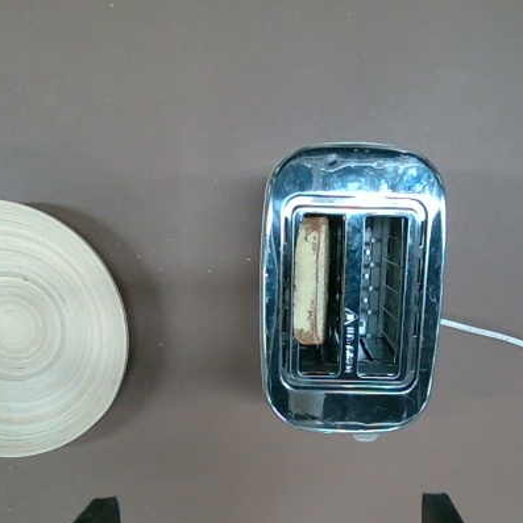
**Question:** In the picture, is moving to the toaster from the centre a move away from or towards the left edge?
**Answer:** Away from.

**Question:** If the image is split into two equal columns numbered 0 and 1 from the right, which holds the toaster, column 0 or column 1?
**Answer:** Column 0.

